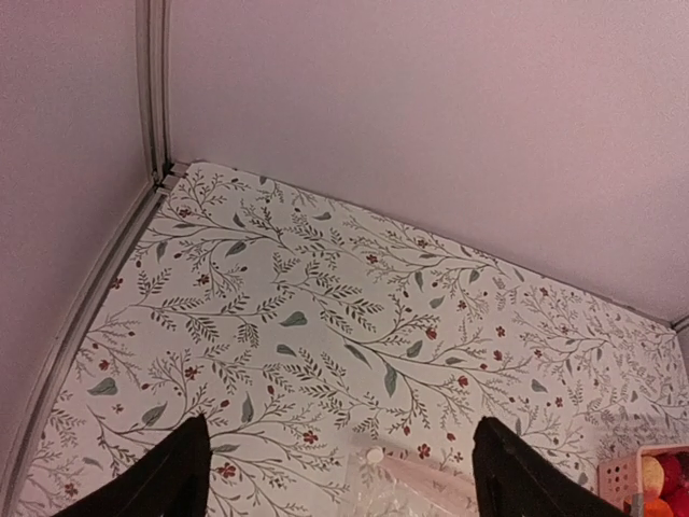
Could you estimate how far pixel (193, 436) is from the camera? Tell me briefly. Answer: Roughly 82 mm from the viewpoint.
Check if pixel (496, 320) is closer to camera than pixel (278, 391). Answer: nope
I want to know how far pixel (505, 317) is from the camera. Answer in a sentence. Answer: It's roughly 501 mm from the lens.
